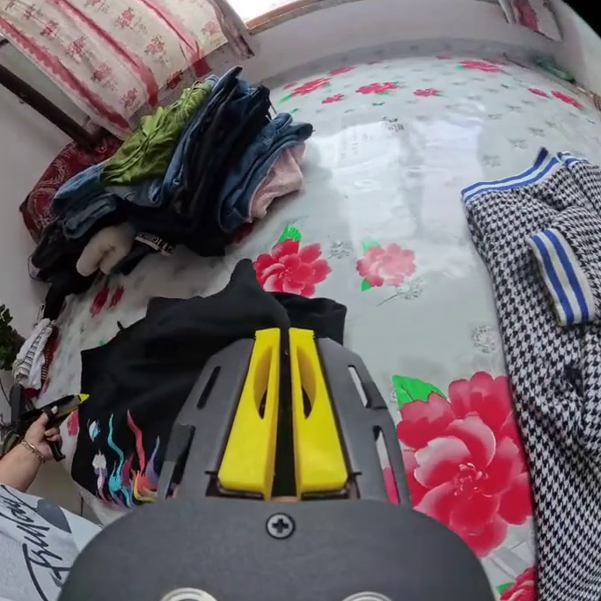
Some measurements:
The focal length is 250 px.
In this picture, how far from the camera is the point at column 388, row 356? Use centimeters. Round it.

32 centimeters

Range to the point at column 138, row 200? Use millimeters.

446 millimeters

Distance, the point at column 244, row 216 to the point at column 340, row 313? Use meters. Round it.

0.32 meters

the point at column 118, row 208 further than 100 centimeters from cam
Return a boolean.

false

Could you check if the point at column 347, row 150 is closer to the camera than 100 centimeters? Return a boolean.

true

